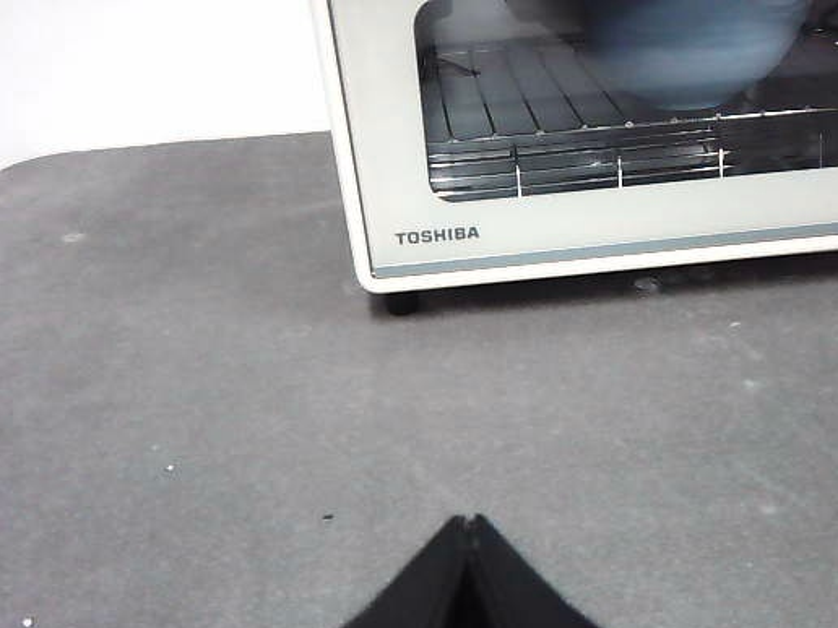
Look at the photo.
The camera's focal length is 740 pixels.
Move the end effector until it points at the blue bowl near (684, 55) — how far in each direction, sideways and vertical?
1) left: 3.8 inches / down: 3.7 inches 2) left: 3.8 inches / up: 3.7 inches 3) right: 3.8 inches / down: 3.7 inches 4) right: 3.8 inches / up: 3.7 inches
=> 4
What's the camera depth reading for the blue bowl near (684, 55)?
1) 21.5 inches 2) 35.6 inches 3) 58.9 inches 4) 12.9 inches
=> 4
